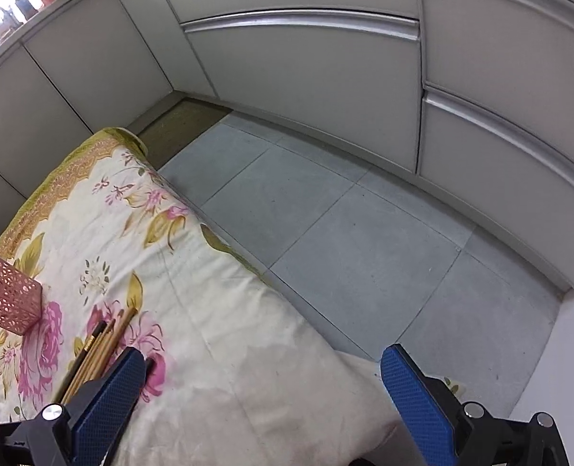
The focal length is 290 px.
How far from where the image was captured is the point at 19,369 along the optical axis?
26.0 cm

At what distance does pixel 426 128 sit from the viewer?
457mm

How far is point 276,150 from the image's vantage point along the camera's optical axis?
0.85 meters

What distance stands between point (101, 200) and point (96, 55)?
90.8 cm

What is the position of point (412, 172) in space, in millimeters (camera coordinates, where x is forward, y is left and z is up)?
(570, -263, 132)

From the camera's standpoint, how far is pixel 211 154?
3.028ft

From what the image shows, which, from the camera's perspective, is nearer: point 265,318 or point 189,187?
point 265,318

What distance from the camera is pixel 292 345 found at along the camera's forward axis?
0.21 meters

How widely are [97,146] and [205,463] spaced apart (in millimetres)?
627

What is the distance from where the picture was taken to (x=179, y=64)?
940 mm

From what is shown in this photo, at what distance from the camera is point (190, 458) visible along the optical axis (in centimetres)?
17.0

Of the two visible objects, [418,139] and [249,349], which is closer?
[249,349]

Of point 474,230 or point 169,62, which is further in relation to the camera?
point 169,62

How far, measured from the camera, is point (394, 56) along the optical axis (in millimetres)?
391

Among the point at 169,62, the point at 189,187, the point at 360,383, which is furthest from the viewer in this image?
the point at 169,62

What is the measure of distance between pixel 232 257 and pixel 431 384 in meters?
0.22

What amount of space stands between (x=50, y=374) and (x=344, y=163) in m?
0.76

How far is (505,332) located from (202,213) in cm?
77.9

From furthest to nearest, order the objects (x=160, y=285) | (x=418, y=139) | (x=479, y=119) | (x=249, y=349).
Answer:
(x=418, y=139) → (x=479, y=119) → (x=160, y=285) → (x=249, y=349)

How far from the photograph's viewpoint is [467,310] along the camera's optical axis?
0.47 metres

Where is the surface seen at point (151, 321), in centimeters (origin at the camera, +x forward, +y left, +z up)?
(25.3, 13.0, -8.4)

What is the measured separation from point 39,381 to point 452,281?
0.71 m

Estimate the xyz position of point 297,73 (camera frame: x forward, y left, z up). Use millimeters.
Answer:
(597, -29, 362)
